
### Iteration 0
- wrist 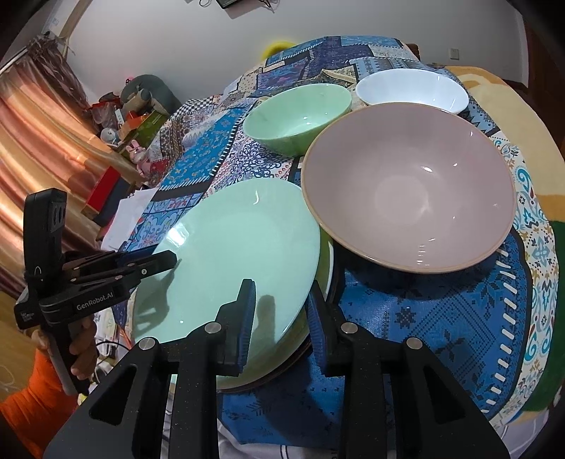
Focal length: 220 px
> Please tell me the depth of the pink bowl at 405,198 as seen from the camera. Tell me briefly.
I'd estimate 15.0 cm.

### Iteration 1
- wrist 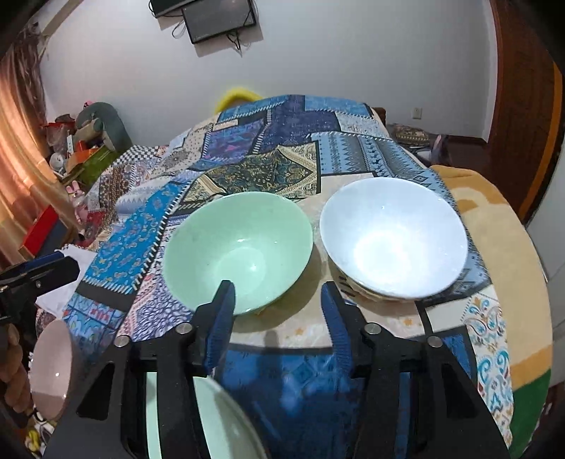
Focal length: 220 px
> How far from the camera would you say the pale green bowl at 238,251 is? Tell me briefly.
Roughly 24.1 cm from the viewpoint.
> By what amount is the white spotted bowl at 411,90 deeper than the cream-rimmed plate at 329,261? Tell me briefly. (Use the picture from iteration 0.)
The white spotted bowl at 411,90 is 7.5 cm farther back.
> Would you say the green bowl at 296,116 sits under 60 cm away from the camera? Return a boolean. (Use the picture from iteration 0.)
true
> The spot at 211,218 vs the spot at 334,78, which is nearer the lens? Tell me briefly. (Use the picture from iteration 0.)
The spot at 211,218, by the look of it.
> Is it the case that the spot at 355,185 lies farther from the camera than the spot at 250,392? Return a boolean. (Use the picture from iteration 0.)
true
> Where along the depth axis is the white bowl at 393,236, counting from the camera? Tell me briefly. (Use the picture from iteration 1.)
The camera is 21.0 cm from the white bowl at 393,236.
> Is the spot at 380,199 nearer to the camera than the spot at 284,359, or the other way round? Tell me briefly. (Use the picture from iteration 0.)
Closer: the spot at 284,359
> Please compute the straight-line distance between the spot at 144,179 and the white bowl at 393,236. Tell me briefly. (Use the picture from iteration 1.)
I get 81.5 cm.
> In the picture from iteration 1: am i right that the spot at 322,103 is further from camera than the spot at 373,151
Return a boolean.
true
